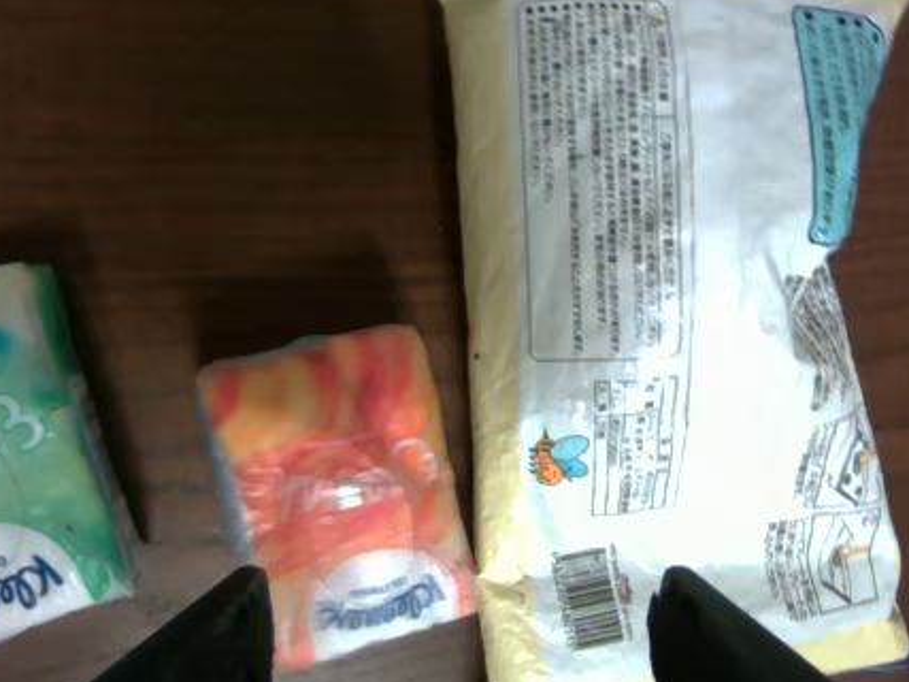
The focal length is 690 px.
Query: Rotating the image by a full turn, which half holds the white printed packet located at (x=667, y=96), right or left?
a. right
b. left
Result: a
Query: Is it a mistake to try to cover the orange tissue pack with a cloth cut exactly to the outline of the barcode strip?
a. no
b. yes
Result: b
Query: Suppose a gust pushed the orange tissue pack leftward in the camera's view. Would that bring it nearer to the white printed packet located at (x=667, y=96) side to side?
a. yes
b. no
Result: b
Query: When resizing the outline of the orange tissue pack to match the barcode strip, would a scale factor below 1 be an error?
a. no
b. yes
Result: a
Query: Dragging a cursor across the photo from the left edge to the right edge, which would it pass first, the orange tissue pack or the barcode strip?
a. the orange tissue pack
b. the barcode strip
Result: a
